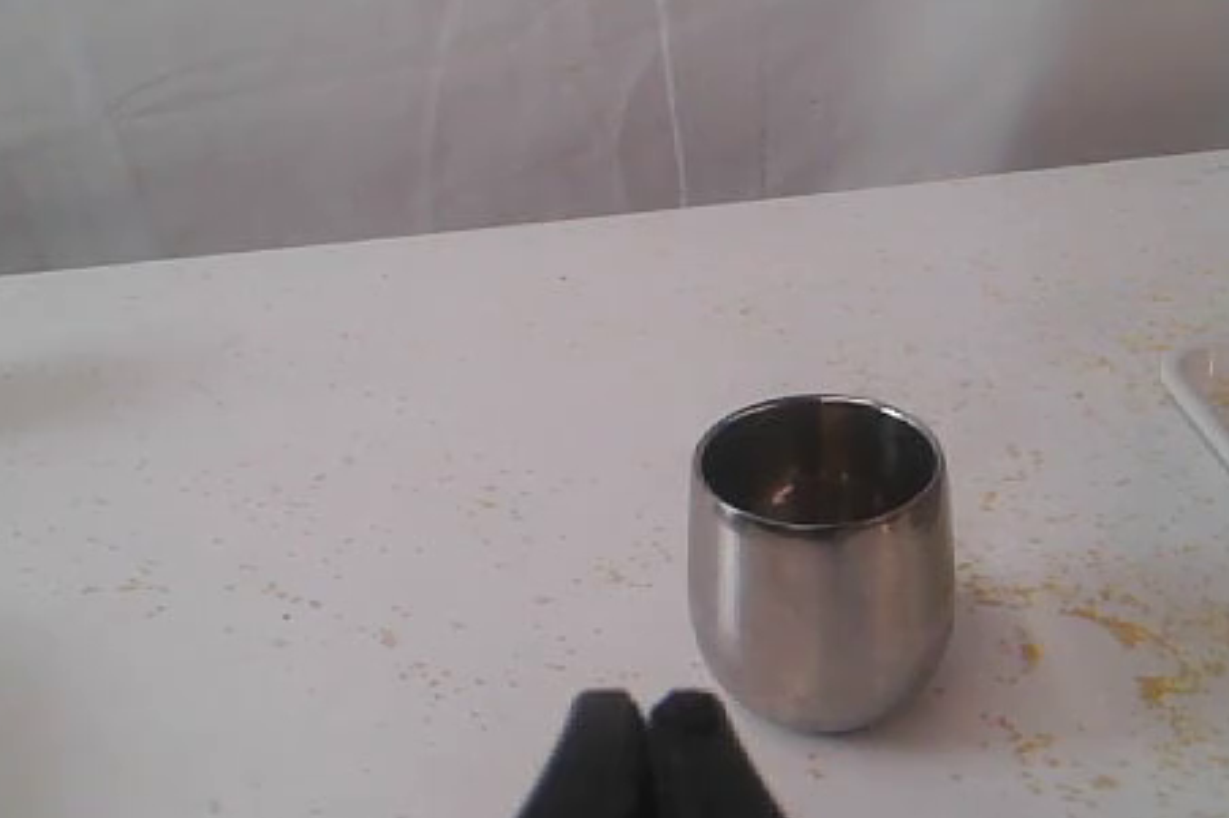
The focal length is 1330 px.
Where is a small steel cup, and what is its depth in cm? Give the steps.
Pixel: (822, 504)
Endpoints: (821, 398), (821, 732)
Size in the image = 732 - 398 = 334 px
Physical size ≈ 9.3 cm
Distance from the camera = focal length * physical size / size in the image = 1330 * 9.3 / 334 = 37.0 cm
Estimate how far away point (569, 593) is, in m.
0.433
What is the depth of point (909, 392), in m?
0.529
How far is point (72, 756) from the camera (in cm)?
38.5
